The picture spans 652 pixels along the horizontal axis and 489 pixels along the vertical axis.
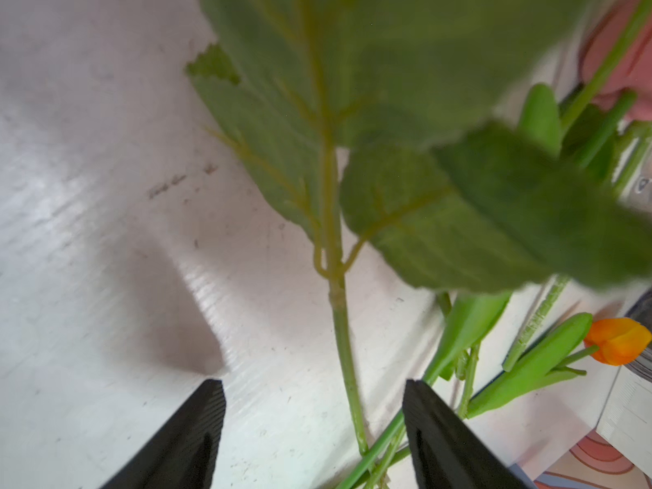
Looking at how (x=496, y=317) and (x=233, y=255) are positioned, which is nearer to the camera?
(x=233, y=255)

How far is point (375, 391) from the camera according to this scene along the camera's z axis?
0.499 feet

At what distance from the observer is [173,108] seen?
0.060 m

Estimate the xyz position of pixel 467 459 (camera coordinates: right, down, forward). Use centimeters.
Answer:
(3.1, 4.5, 6.4)

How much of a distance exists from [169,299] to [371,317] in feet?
0.263

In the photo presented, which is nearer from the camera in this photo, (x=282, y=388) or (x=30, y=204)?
(x=30, y=204)

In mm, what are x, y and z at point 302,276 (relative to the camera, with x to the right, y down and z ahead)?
(-8, 10, 97)

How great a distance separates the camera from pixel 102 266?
68 mm

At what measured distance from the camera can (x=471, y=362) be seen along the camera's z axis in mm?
164

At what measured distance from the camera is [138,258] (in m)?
0.071

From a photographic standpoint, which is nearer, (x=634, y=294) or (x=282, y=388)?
(x=282, y=388)

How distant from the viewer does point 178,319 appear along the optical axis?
0.275 feet

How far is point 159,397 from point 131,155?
0.257 ft

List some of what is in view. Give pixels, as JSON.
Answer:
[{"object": "leafy green stem", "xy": [346, 383]}]

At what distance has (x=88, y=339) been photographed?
0.075 metres

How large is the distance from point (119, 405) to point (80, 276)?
48 mm

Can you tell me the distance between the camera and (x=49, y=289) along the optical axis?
65mm

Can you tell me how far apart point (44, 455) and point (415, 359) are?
15.7cm
